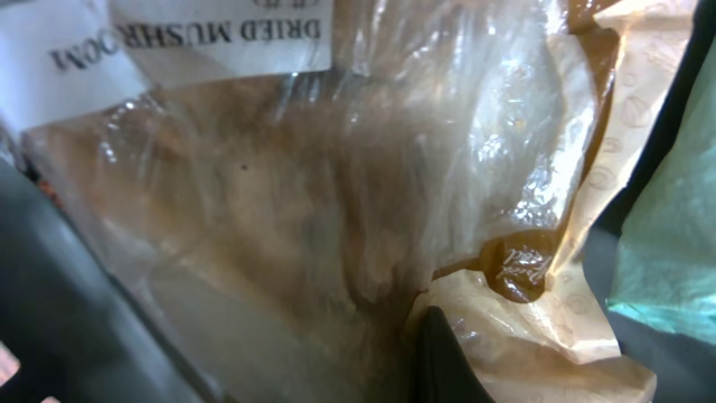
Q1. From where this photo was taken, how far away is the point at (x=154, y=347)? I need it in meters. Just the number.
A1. 0.110

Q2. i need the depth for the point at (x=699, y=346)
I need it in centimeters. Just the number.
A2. 11.1

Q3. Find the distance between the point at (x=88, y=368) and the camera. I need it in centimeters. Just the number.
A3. 10.1

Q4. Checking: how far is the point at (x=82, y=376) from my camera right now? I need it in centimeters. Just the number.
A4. 10.0

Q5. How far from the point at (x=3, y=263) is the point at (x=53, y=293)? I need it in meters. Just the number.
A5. 0.013

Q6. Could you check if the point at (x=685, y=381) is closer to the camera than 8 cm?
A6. No.

